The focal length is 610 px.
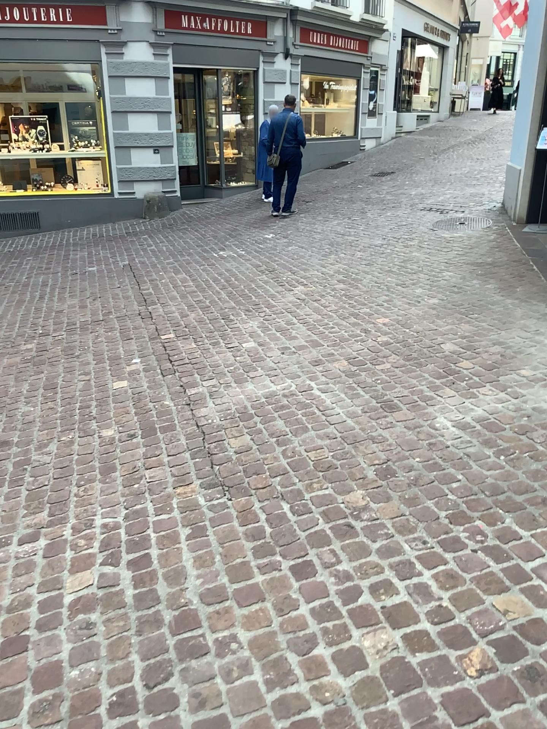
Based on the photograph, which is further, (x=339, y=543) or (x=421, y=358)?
(x=421, y=358)

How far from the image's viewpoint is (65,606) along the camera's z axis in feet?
6.76

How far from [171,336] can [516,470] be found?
2.82 metres

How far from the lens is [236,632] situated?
187 centimetres

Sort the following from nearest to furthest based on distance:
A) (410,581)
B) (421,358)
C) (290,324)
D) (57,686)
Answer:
(57,686) → (410,581) → (421,358) → (290,324)

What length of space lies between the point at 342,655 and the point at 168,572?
2.32ft

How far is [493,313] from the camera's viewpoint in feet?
14.4

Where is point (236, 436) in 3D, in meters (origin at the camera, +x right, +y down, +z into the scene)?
(-0.18, 0.40, 3.06)

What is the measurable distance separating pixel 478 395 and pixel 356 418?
677mm

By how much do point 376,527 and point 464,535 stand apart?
314mm

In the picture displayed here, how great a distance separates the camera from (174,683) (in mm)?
1725

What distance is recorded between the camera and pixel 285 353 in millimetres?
4043

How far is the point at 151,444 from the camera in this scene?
3.07 m

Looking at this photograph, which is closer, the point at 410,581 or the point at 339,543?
the point at 410,581

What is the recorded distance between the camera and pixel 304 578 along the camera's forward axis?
6.73 ft

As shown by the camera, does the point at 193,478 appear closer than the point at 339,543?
No

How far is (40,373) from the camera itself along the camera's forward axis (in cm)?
426

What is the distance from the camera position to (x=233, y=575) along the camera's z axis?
2105 millimetres

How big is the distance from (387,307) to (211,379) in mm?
1683

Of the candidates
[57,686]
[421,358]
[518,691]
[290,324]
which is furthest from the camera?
[290,324]

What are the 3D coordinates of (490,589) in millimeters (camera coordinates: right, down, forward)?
(687, 736, 1913)

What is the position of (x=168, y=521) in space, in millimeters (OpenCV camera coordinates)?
(-420, 663, 2438)

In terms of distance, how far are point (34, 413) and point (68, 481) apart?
37.9 inches
